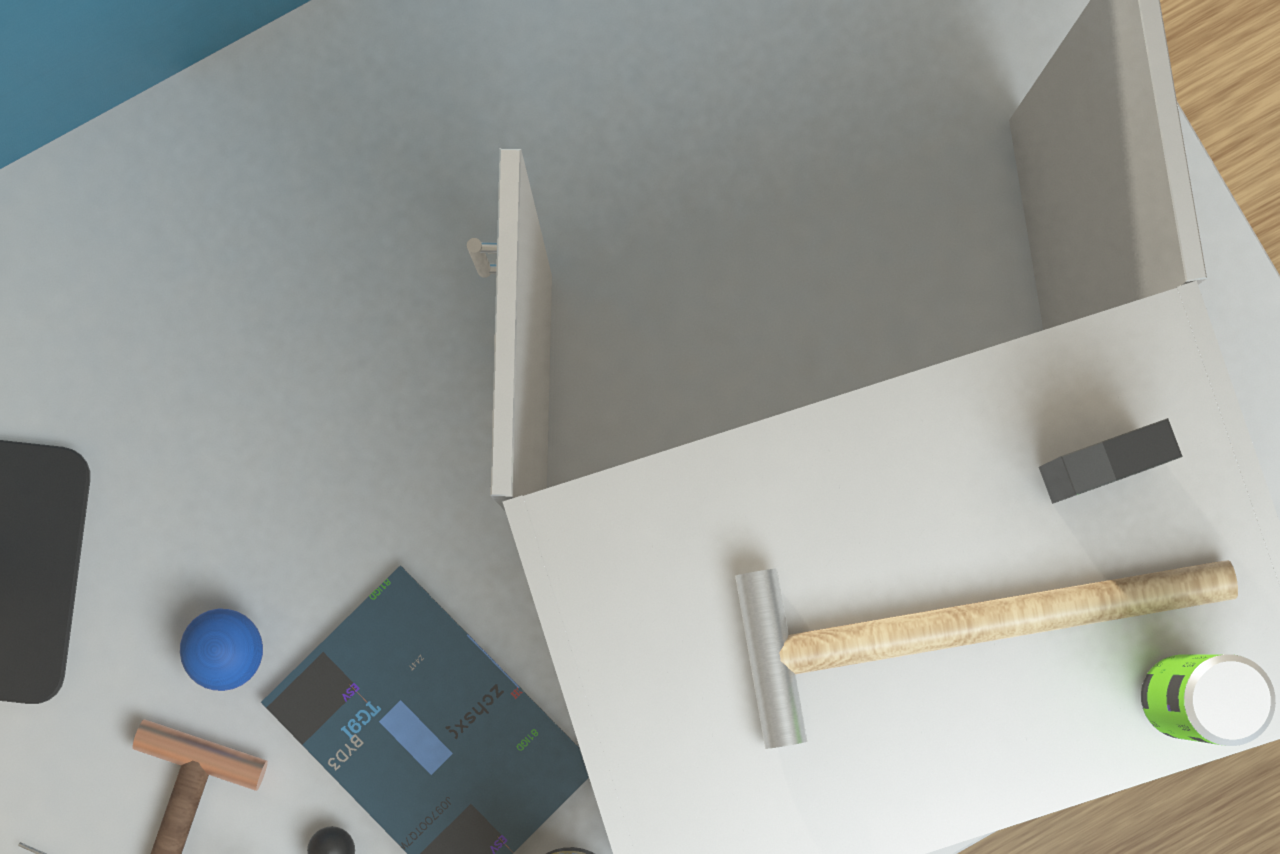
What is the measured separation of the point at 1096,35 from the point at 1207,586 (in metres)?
0.427

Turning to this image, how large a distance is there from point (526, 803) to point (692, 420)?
35.4cm

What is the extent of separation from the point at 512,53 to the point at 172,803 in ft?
2.309

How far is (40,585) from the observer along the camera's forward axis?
2.073 m

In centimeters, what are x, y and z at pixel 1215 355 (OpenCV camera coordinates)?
(36.9, -4.6, 156.6)

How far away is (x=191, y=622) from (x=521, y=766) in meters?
0.301

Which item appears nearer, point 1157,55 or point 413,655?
point 1157,55

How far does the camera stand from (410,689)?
2060 mm

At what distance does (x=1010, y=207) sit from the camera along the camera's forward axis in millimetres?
2112

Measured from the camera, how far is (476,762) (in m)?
2.055

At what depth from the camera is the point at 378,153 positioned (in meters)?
2.118

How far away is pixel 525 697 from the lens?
206.0 cm

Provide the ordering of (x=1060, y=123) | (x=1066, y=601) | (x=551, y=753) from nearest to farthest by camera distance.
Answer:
(x=1066, y=601) < (x=1060, y=123) < (x=551, y=753)

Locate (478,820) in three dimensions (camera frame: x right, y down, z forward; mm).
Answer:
(-136, 330, 2050)

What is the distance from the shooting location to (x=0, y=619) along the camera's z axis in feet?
6.793

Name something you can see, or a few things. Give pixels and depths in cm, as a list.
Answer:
- hammer (192,776): 204.2 cm

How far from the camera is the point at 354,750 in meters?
2.056
